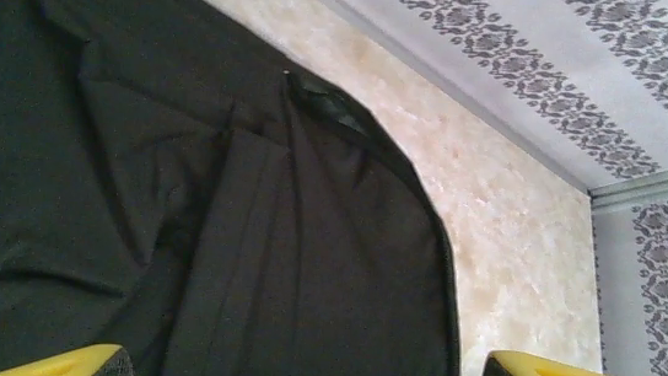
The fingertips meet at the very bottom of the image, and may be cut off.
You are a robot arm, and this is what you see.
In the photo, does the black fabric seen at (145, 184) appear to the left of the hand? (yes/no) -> Yes.
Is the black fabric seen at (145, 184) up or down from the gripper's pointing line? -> In the tool frame, pointing straight at the black fabric seen at (145, 184) requires the gripper to move down.
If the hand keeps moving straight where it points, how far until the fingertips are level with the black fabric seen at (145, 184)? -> The approach depth from the fingertips to the black fabric seen at (145, 184) is about 17.2 centimetres.
